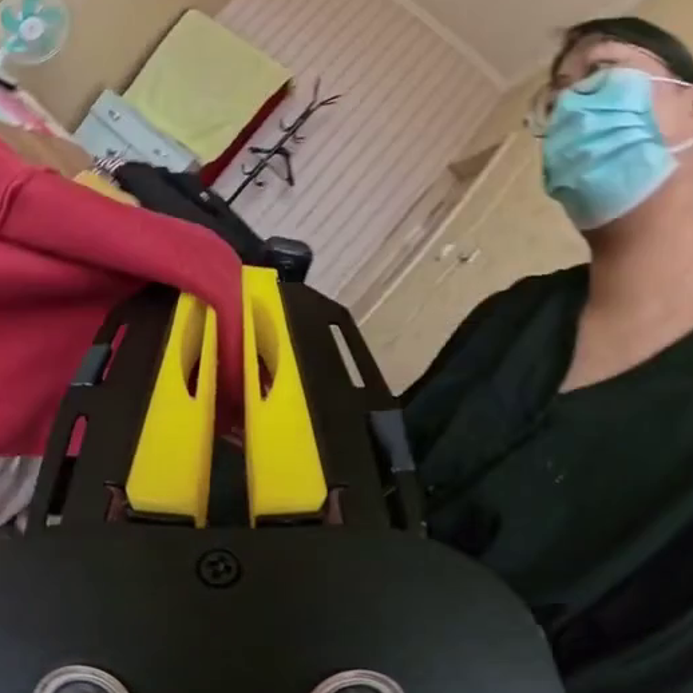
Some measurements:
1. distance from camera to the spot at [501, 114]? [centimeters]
I'd estimate 284.8 cm.
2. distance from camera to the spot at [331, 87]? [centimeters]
I'd estimate 274.3 cm.
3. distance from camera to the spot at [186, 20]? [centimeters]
I'd estimate 203.3 cm.
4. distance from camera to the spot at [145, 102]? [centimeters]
I'd estimate 219.7 cm.
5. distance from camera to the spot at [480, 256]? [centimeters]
I'd estimate 166.3 cm.
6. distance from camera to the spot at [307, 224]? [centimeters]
I'd estimate 308.1 cm.
